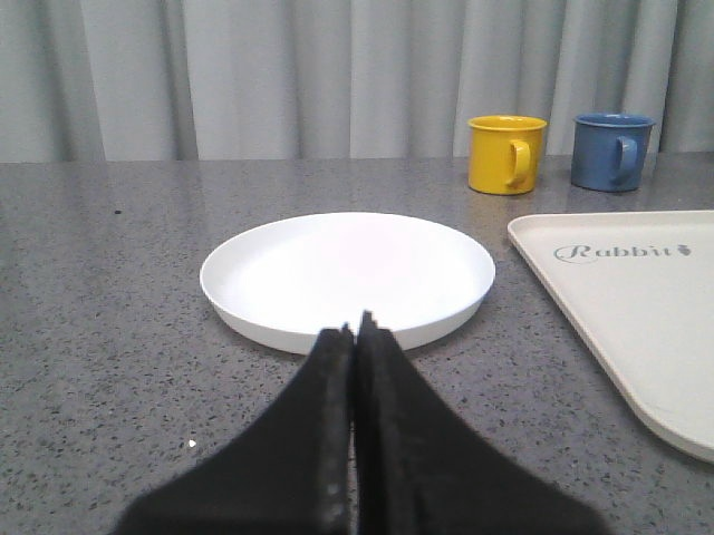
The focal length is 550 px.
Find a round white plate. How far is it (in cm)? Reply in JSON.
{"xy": [348, 273], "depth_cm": 38.4}
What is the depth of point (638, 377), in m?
0.26
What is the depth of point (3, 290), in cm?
36.8
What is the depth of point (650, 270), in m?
0.37
